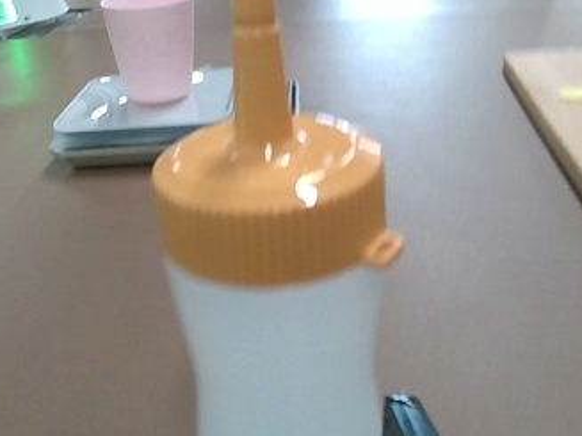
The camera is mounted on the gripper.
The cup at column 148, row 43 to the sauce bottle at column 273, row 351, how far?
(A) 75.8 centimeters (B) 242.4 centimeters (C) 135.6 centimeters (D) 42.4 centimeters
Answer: D
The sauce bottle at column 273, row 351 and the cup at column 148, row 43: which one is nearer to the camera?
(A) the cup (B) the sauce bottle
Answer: B
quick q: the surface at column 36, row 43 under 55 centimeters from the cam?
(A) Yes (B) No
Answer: B
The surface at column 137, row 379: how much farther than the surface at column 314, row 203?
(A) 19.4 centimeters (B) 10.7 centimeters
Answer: A
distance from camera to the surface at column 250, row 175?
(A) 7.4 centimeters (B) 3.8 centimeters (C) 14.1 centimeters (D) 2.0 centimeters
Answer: C
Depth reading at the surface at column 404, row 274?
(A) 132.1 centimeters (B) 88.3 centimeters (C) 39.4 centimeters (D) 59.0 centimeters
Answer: C
